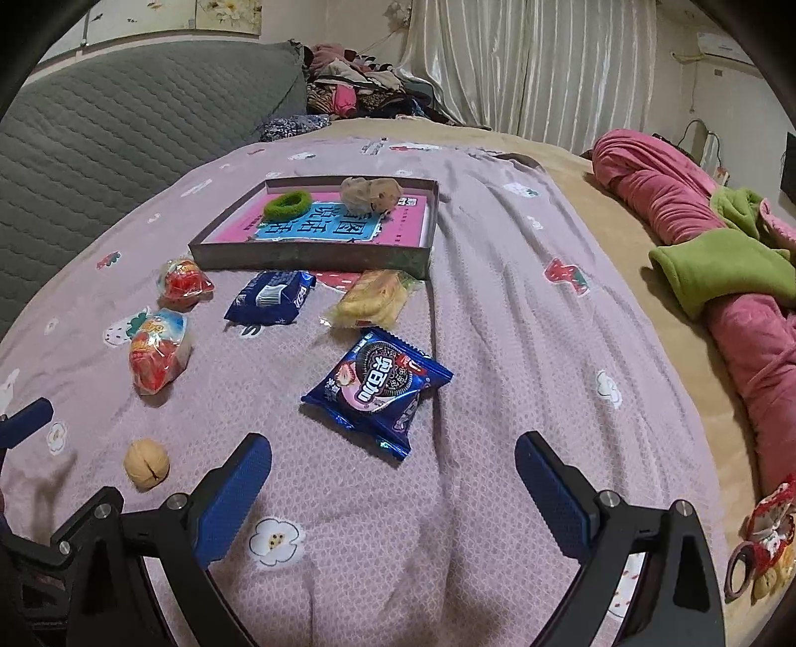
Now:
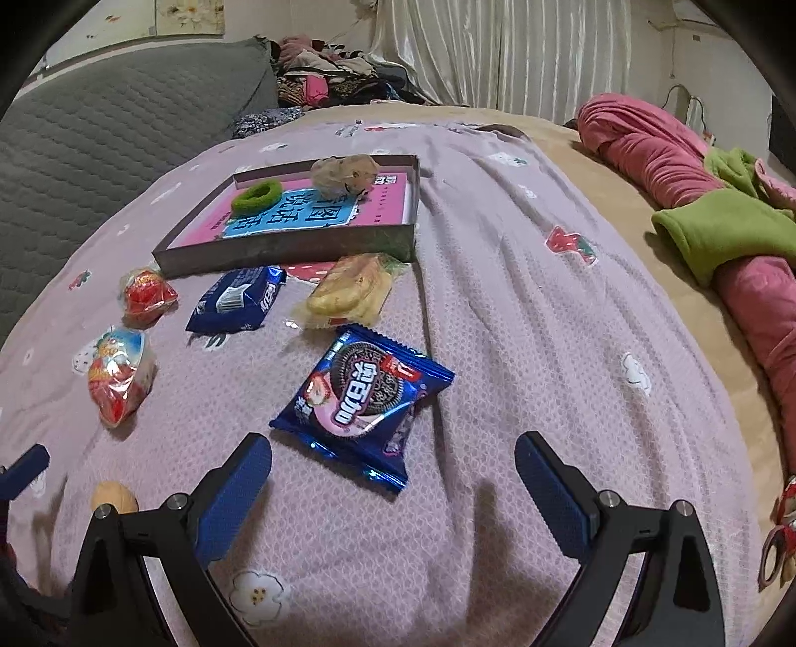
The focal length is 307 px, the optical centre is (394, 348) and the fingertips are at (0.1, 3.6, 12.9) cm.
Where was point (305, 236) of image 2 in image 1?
[332, 247]
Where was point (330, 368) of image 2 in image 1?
[355, 359]
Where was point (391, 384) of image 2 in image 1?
[403, 375]
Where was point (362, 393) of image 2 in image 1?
[380, 380]
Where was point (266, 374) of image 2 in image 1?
[298, 360]
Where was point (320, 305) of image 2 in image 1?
[349, 309]
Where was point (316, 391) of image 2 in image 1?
[343, 375]
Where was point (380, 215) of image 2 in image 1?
[400, 235]
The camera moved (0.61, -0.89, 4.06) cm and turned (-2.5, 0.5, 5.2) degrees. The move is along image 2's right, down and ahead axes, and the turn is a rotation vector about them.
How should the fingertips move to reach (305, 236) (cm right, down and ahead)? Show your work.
Same point in image 1: (332, 247)
Lens distortion: too large to triangulate
Depth by eye ≈ 24.9 cm
Right of the camera ≈ -7.9 cm
Down from the camera ≈ -9.9 cm
From the fingertips = (right, down, depth) − fingertips = (-7.9, -9.9, 24.9) − (0.1, 3.6, 12.9) = (-8.0, -13.5, 12.0) cm
Would closing now pinch that exact spot? no
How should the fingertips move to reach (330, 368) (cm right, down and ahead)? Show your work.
Same point in image 1: (355, 359)
Lens distortion: small
With the camera's turn undone = (355, 359) rotated by (2.5, -0.5, -5.2) degrees = (353, 349)
Shift in x = 353 − 330 = 23 px
Pixels from centre = 353 − 394 = -41 px
Depth = (focal length × move right − pixels from centre × move ahead) ÷ shift = (307 × 0.61 − (-41) × 4.06) ÷ 23 = (187.27 − (-166.46)) ÷ 23 = 353.73 ÷ 23 = 15.4 cm
Right of the camera = (x − centre x) × depth ÷ focal length = (330 − 394) × 15.4 ÷ 307 = -3.2 cm
Down from the camera = (y − centre y) × depth ÷ focal length = (368 − 348) × 15.4 ÷ 307 = 1.0 cm
From the fingertips = (right, down, depth) − fingertips = (-3.2, 1.0, 15.4) − (0.1, 3.6, 12.9) = (-3.3, -2.6, 2.5) cm
Would closing now pinch that exact spot? no
